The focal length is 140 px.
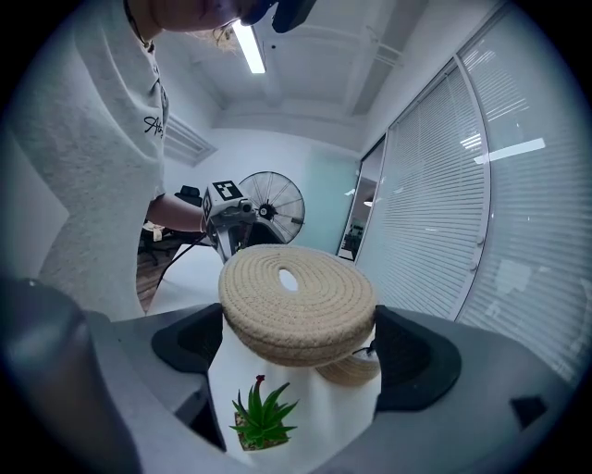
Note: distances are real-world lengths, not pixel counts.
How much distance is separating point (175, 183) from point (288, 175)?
2.14 m

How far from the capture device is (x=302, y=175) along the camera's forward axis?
84.25 inches

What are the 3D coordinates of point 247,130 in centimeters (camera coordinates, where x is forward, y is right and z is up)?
(210.6, -93.4, 197.9)

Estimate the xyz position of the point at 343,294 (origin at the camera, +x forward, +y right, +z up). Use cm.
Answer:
(8.7, 3.0, -3.7)

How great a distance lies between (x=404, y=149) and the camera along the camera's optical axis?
0.88 metres

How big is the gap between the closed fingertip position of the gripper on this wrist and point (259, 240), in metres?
0.23

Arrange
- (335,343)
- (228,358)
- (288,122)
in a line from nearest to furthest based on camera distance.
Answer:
(335,343) → (228,358) → (288,122)

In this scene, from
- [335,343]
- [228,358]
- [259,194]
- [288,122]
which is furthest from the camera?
[288,122]

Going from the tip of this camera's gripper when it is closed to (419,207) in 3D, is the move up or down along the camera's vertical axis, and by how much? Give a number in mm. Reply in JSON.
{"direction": "up", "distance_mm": 241}

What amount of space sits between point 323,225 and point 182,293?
2.11 m

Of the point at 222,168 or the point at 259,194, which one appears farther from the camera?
the point at 222,168

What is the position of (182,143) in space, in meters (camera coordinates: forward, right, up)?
(1.706, -1.981, 1.627)

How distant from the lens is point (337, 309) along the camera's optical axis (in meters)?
0.08

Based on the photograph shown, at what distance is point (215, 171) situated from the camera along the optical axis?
7.227 ft

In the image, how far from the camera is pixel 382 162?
123.6 cm

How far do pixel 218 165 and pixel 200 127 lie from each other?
954 mm

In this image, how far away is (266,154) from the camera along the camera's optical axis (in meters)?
2.14

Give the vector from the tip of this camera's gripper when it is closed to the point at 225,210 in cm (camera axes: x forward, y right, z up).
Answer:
(14.8, -13.8, 10.9)

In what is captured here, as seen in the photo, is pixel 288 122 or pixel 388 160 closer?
pixel 388 160

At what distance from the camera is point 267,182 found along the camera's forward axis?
1.29 metres

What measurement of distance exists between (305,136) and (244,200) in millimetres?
2457

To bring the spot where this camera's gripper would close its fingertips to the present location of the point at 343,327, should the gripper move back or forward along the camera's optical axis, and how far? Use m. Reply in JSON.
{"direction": "back", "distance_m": 0.040}

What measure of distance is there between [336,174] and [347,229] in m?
0.91

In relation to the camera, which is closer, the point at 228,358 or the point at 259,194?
the point at 228,358

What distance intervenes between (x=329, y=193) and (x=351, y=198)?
0.36 metres

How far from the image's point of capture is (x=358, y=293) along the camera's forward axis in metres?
0.09

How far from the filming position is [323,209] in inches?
86.44
